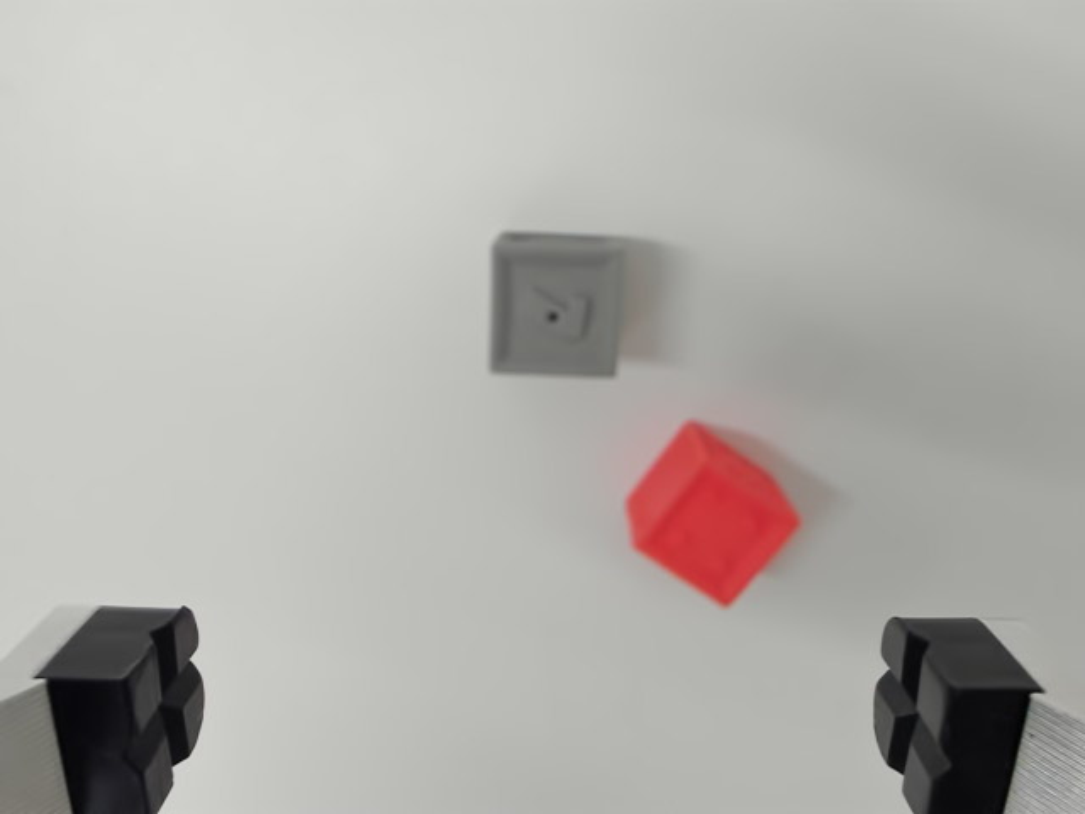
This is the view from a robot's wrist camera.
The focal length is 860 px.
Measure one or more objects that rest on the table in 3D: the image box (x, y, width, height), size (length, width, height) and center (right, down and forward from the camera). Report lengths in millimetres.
red cube: [627, 422, 173, 183], [59, 56, 56], [78, 46, 406] mm

